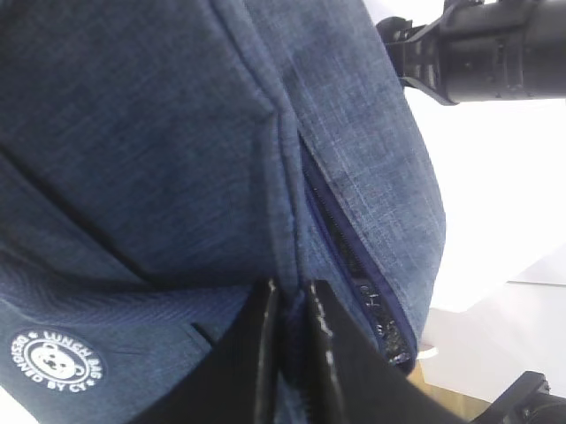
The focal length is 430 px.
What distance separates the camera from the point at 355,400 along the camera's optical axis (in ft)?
0.218

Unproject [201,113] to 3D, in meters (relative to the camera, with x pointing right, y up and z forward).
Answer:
(-0.020, 0.020, 0.105)

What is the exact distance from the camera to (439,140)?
0.442m

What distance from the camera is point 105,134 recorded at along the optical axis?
0.353 feet

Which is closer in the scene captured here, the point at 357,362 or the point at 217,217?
the point at 357,362

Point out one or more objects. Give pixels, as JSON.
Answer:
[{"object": "zipper", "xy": [354, 256]}]

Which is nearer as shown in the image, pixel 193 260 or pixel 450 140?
pixel 193 260

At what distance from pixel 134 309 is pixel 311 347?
57 millimetres

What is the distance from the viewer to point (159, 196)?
0.114 m

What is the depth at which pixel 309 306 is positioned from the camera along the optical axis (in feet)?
0.331

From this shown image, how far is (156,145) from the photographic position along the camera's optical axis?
10.9 centimetres

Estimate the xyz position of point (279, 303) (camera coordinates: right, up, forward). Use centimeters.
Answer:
(-0.1, -2.5, 10.4)

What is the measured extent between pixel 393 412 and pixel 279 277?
2.14 inches

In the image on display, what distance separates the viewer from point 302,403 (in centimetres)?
10.9

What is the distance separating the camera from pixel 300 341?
0.340ft

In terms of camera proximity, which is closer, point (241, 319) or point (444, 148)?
point (241, 319)

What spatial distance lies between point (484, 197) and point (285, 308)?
0.436 m
